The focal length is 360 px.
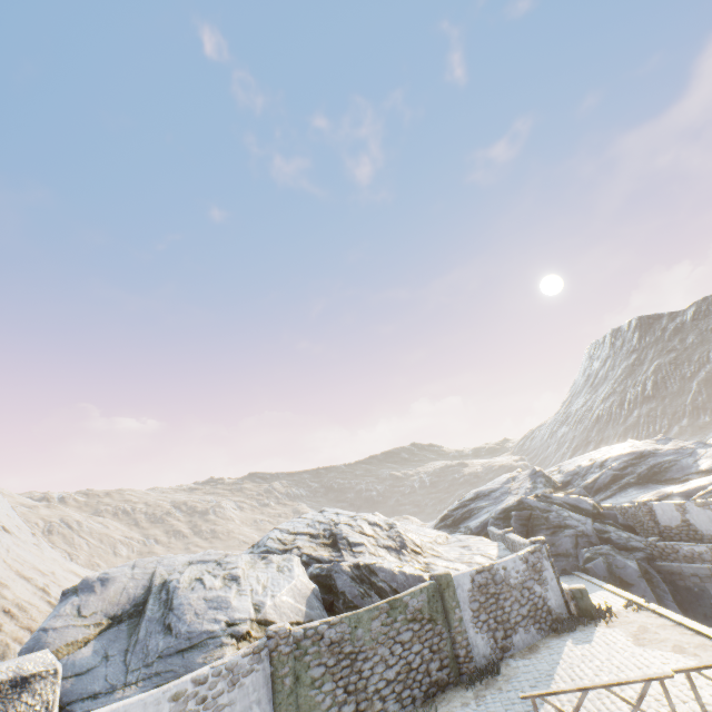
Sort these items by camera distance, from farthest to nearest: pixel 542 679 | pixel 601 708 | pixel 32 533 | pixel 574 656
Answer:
pixel 32 533
pixel 574 656
pixel 542 679
pixel 601 708

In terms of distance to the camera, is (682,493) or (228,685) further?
(682,493)

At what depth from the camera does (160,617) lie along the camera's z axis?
11883 millimetres

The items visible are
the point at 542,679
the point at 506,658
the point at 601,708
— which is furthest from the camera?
the point at 506,658

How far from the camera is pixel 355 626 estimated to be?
11602mm

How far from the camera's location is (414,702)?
447 inches

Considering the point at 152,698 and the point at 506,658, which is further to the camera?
the point at 506,658

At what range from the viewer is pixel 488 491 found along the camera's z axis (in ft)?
112

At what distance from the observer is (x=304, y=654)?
10.7 m

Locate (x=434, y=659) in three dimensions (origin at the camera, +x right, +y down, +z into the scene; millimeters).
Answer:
(2682, 10365, 12172)

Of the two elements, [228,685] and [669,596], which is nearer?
[228,685]

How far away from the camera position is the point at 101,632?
12.0 metres

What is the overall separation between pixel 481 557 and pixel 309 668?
1353cm

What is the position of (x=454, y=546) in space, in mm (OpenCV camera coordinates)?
(6672, 12929, 24125)

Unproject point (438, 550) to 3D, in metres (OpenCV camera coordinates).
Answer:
(5.13, 12.01, 22.02)

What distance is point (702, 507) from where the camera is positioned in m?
19.4

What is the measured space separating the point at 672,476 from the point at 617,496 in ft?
16.0

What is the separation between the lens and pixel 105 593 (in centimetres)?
1347

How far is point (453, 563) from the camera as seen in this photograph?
2002cm

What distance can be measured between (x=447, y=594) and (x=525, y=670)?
3178 millimetres

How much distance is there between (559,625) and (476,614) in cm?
398

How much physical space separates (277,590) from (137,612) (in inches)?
196

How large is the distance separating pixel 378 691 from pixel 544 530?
1812 cm
